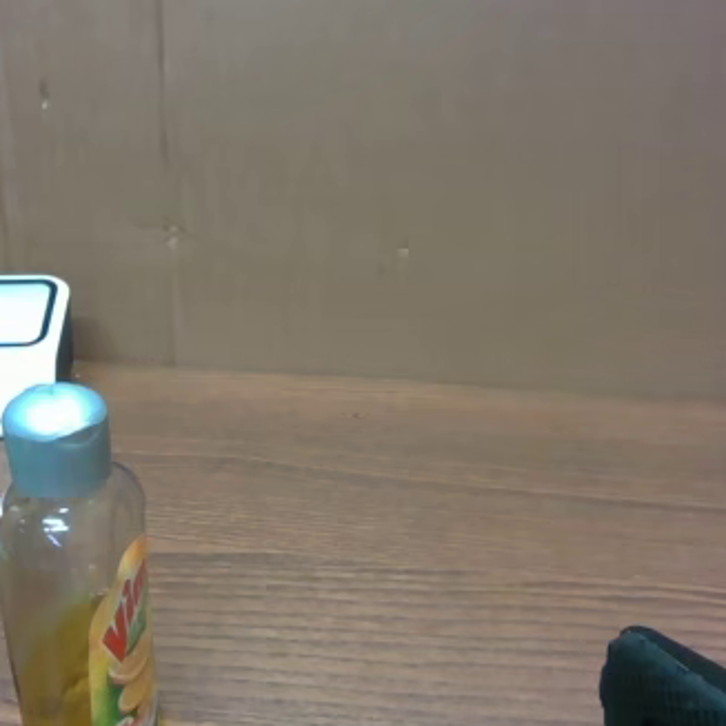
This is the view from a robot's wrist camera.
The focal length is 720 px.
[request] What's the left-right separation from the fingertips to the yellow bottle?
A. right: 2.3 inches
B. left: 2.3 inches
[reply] B. left: 2.3 inches
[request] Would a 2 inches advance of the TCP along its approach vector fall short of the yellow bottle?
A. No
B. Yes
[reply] B. Yes
